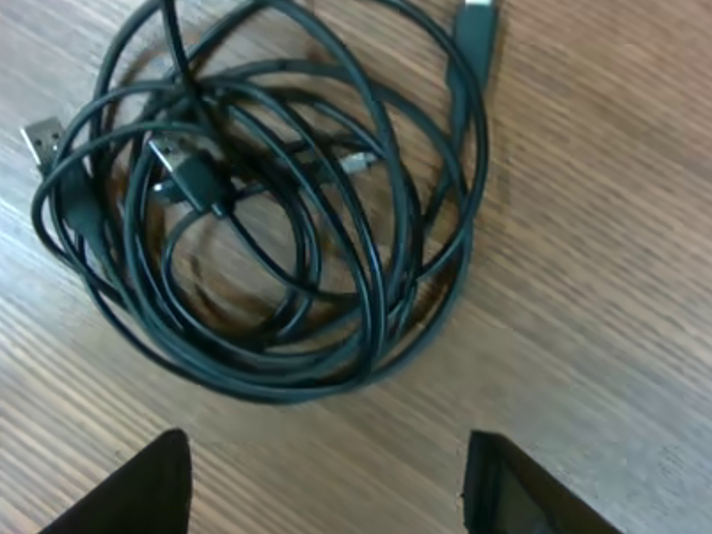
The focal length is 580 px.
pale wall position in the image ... not visible
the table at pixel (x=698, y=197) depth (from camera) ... 16.8 cm
